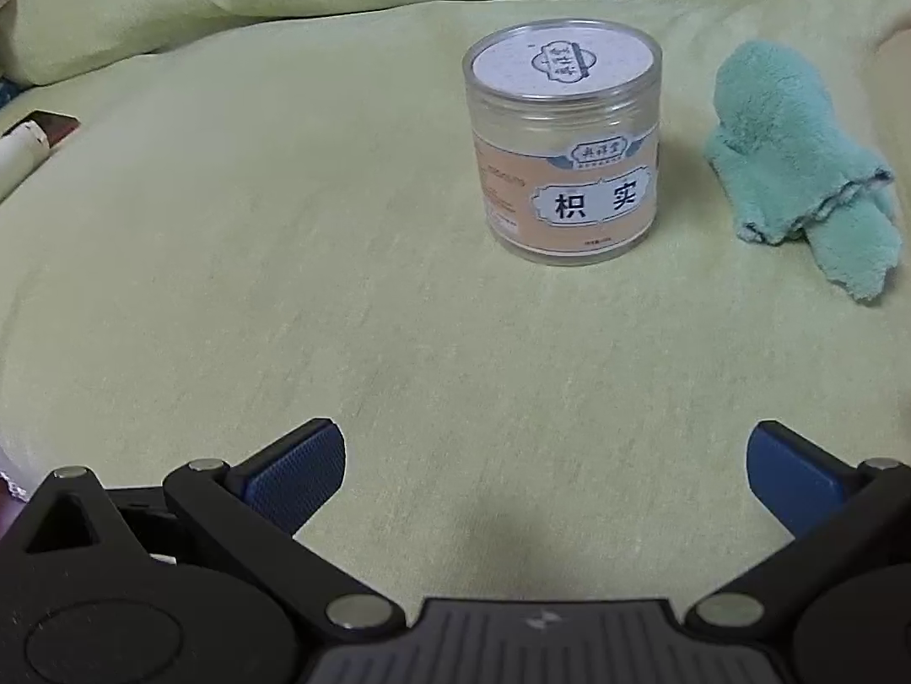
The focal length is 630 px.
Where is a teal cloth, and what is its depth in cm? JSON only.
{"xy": [796, 179], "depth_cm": 27.4}
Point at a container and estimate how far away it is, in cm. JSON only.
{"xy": [562, 100], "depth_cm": 23.0}
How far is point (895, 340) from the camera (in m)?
0.24
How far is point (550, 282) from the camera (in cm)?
27.8
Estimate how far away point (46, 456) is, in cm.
24.5
